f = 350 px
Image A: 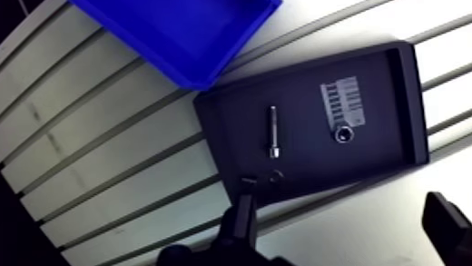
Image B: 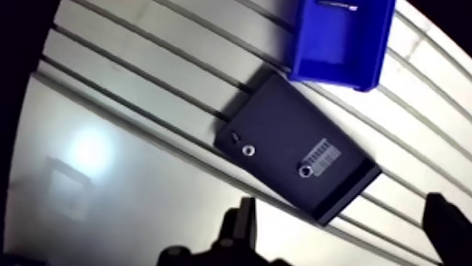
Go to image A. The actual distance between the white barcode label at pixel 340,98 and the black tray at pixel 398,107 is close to 0.060 metres.
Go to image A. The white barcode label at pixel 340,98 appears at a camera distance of 0.332 metres.
